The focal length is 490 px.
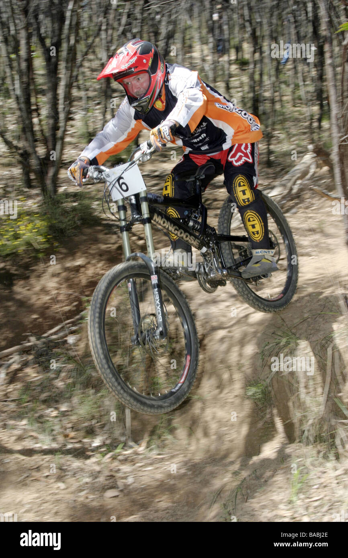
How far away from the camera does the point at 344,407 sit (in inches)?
134

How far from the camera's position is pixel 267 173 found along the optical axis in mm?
5750

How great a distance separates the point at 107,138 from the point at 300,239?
2.34 metres

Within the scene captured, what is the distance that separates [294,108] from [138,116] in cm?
370

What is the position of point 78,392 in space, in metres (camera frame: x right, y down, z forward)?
(-0.74, 0.88, 3.76)

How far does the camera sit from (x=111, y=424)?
3.62 m

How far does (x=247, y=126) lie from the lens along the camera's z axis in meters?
3.41

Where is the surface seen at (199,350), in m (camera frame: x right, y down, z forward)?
(0.18, 0.51, 3.48)

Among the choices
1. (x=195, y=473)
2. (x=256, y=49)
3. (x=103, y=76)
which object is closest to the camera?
(x=103, y=76)

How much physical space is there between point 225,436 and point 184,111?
87.9 inches

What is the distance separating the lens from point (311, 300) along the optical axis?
4.07 m

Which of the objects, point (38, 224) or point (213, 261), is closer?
point (213, 261)

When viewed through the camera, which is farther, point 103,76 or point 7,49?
point 7,49

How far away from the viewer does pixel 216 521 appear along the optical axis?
295 centimetres

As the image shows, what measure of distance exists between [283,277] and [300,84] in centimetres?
272

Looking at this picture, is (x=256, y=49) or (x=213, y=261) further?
(x=256, y=49)

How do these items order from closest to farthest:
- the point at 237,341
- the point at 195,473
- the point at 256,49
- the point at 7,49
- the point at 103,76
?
the point at 103,76
the point at 195,473
the point at 237,341
the point at 7,49
the point at 256,49

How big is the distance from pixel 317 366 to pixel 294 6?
3.94 meters

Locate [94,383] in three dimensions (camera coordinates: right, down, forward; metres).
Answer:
(-0.63, 0.82, 3.81)

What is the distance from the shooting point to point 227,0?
5102mm

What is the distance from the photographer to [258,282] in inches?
154

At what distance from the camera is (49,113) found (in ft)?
15.7

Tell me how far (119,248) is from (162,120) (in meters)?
1.76
